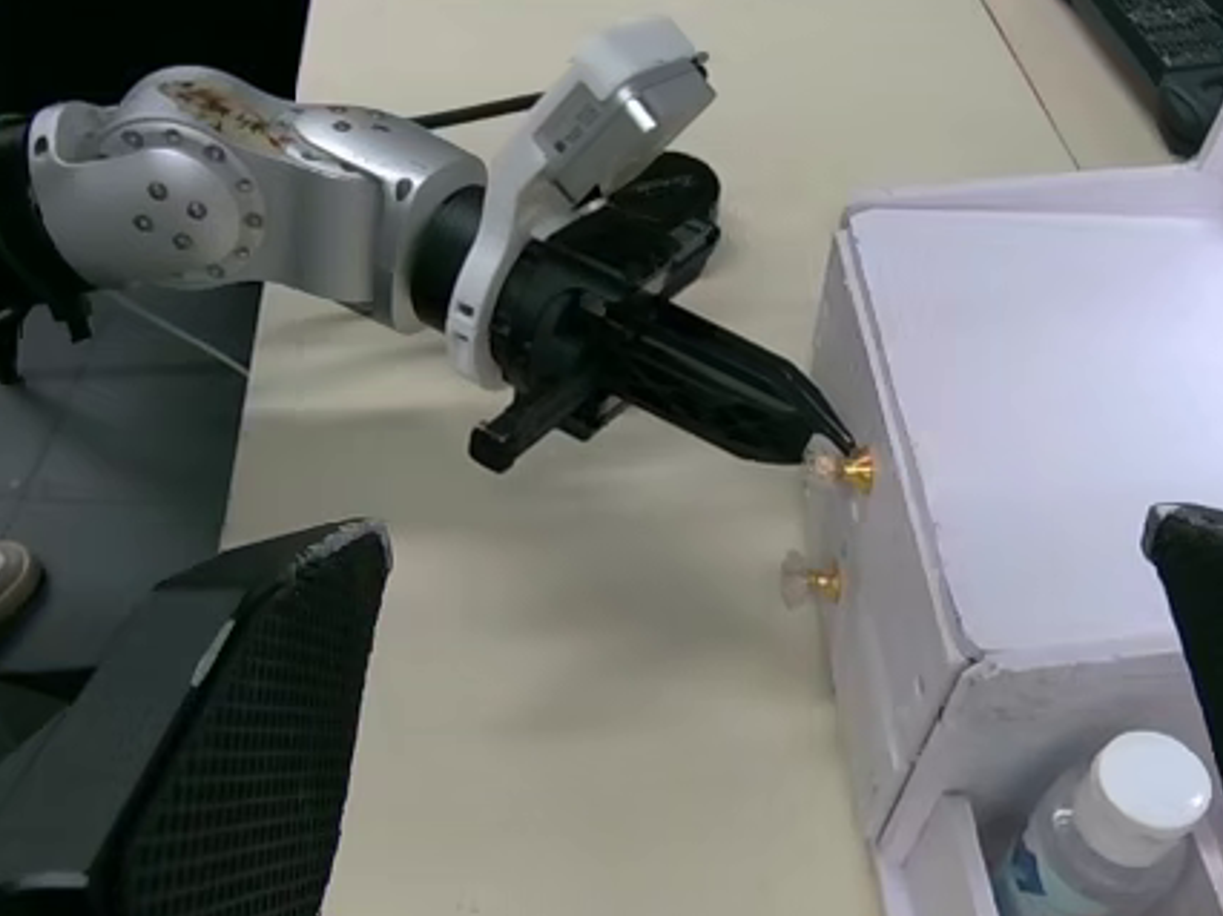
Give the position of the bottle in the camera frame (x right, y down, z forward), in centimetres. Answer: (9.2, 8.2, 23.7)
